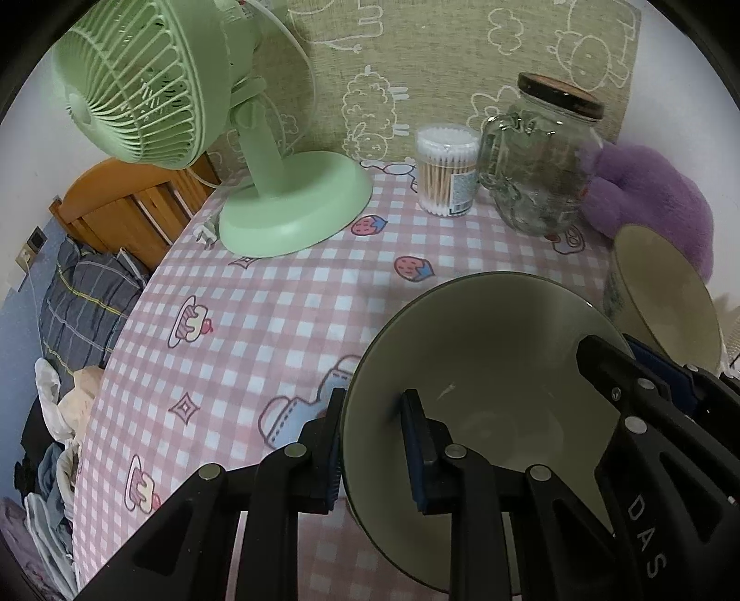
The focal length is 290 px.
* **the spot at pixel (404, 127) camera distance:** 268 millimetres.
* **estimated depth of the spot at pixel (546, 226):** 212 millimetres.
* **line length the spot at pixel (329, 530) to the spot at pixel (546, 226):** 288 millimetres.
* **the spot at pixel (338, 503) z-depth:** 142 millimetres.
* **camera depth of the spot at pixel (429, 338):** 119 millimetres.
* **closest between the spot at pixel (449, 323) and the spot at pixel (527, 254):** The spot at pixel (449, 323).
